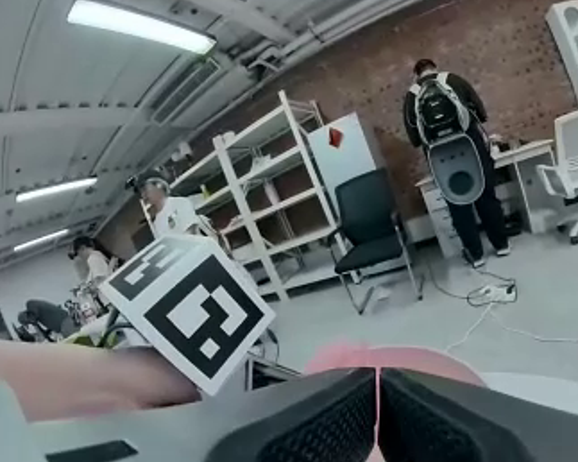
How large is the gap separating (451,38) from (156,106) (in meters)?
3.333

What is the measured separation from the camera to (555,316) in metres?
0.788

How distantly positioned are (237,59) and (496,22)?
8.648 feet

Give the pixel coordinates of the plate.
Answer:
(433, 362)

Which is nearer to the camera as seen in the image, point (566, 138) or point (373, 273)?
point (566, 138)

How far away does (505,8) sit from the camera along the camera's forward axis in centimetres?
154.2

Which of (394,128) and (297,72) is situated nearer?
(394,128)

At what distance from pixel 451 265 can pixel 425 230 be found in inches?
29.70

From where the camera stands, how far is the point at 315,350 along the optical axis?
1.710m

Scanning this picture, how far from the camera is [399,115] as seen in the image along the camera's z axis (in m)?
2.428

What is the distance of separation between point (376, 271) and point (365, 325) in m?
0.878

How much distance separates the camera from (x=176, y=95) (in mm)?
2968

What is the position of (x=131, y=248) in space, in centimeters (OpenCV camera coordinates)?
(-326.6, 33.0, 563.3)

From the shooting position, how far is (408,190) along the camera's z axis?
2.557 metres

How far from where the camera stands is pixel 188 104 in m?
3.139

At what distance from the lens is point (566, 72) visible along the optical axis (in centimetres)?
137.0

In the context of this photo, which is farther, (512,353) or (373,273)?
(373,273)

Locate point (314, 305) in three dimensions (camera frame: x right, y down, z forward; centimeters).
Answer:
(21.4, 69.2, 250.4)
